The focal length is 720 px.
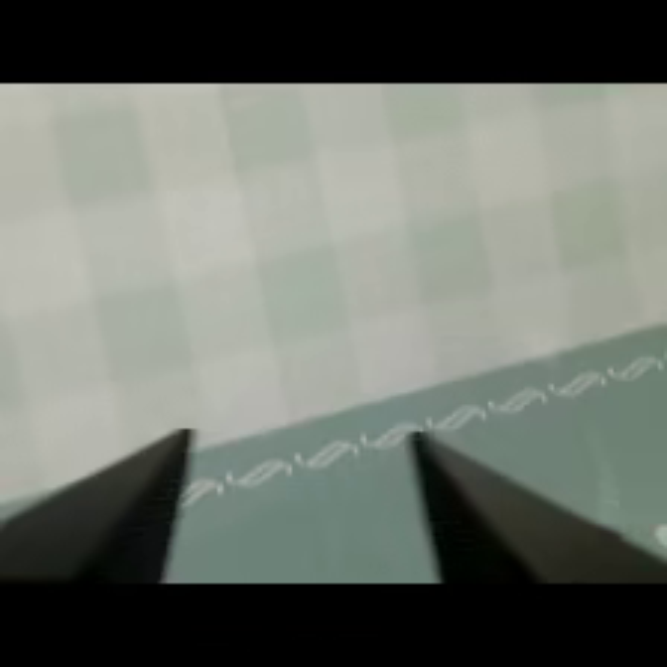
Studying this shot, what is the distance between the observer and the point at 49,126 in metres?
0.317

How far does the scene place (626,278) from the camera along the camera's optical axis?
378 millimetres

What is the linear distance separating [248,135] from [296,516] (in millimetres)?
185

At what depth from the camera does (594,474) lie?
38.3cm

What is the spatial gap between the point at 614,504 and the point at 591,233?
5.76 inches

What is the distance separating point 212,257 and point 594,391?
212 mm

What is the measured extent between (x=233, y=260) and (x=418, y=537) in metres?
0.168

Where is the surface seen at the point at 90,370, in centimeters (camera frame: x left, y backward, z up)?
(10.1, -33.0, -1.2)

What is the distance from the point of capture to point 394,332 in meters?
0.356

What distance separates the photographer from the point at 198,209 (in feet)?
1.092

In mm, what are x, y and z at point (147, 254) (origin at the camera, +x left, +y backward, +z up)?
(75, -330, 42)

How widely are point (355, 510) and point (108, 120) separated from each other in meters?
0.219

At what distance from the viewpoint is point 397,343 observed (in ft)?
1.172

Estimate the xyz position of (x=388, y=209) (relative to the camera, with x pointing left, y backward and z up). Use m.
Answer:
(-0.038, -0.350, 0.066)

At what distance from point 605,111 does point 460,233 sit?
0.101 m

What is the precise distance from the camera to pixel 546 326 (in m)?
0.372

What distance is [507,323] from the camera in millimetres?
367

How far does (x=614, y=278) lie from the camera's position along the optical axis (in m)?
0.377
